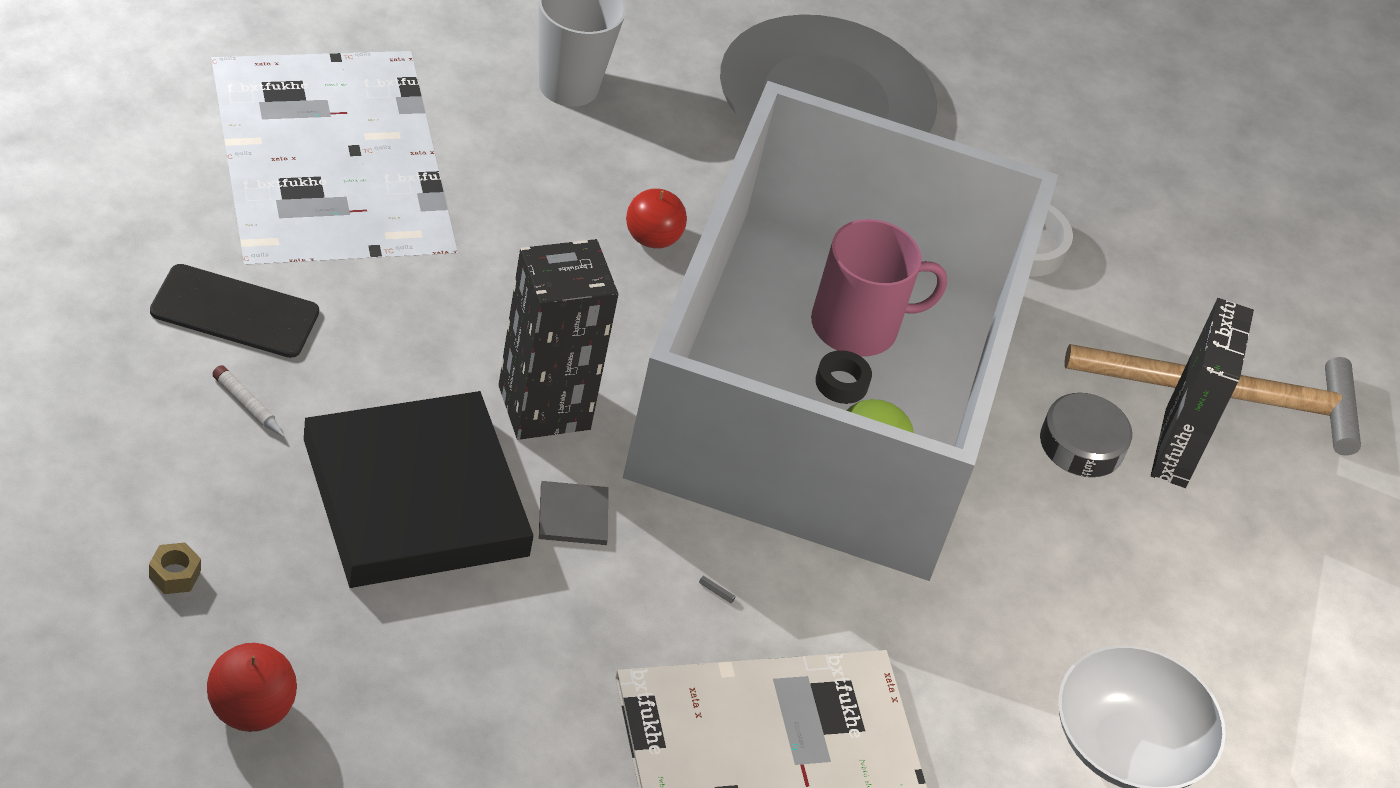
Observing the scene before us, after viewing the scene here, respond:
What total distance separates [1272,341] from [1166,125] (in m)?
0.323

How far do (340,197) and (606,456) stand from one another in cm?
40.7

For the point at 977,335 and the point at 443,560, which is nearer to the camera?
the point at 443,560

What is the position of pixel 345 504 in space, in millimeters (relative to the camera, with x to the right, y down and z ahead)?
(-314, 98, 2228)

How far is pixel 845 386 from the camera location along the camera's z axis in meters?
2.434

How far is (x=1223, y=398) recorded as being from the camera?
7.711 ft

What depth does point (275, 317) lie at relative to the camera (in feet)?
7.840

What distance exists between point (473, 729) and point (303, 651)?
16.3 cm

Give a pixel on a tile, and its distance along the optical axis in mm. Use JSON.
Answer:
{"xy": [573, 513], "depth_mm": 2295}

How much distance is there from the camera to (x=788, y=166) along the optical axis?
2535mm

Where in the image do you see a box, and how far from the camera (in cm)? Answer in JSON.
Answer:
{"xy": [557, 338], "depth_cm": 225.4}

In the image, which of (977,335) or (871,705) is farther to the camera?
(977,335)

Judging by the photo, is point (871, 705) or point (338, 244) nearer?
point (871, 705)

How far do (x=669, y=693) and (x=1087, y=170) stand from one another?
87.1 centimetres

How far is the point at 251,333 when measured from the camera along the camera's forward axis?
2.372 metres

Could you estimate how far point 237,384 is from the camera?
7.614 feet

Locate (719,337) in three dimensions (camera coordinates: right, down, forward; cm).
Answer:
(1.9, -5.6, 247.5)

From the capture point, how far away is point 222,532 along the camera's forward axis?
2226 mm

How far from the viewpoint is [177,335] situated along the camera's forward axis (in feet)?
7.763
